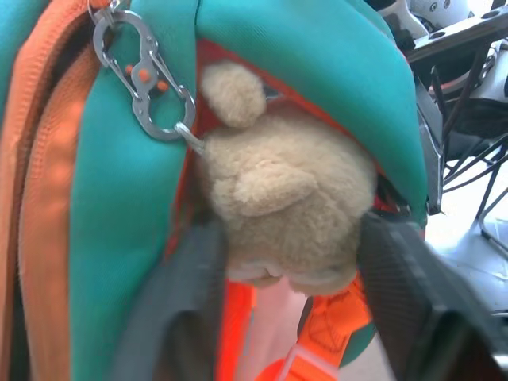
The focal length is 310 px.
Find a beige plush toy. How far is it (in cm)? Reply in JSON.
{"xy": [290, 182], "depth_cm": 8.1}
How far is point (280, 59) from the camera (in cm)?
7.9
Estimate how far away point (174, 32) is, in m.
0.076
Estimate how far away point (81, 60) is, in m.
0.078
